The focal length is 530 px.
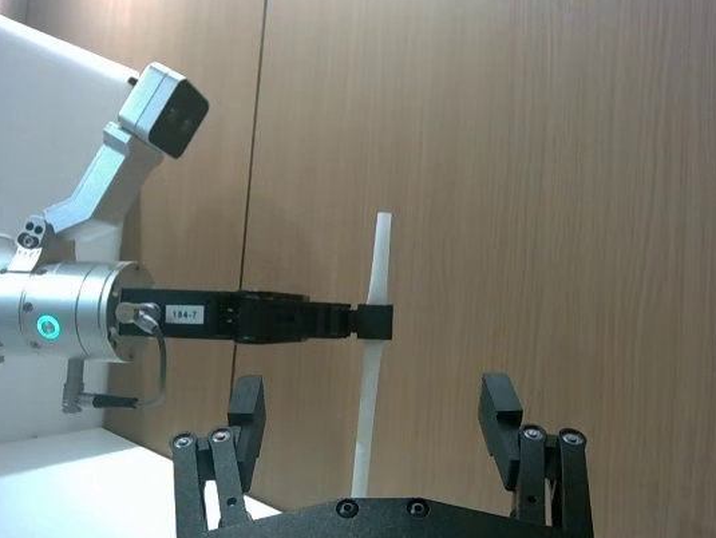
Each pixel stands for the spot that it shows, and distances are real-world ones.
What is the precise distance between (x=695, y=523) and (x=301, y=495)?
1.441ft

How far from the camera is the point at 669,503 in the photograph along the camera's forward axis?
436mm

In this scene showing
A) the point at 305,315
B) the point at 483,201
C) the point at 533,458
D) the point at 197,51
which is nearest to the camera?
the point at 533,458

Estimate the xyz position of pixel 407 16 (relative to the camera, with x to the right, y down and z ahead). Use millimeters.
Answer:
(59, -302, 629)

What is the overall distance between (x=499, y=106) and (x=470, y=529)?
1.657 feet

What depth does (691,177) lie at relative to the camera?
441 millimetres

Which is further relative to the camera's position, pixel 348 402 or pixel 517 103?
pixel 348 402

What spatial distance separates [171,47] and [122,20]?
0.219 meters

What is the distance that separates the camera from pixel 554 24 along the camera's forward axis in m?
0.520

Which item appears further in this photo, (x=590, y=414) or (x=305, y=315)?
(x=590, y=414)

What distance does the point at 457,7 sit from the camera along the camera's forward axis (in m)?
0.590

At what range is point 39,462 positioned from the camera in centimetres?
77.4

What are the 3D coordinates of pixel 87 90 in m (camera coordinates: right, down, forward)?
(-0.479, -0.317, 0.910)

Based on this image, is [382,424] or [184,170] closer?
[382,424]

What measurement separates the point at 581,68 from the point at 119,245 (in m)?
0.844

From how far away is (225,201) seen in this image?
814 millimetres

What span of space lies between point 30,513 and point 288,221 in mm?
497

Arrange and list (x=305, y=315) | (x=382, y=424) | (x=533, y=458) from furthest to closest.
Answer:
(x=382, y=424)
(x=305, y=315)
(x=533, y=458)

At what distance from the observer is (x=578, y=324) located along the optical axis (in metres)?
0.488

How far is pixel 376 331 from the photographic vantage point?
36.9cm

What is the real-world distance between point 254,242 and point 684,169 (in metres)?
0.535

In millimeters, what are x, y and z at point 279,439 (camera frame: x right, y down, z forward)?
(-108, 234, 715)

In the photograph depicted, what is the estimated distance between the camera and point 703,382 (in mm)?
427
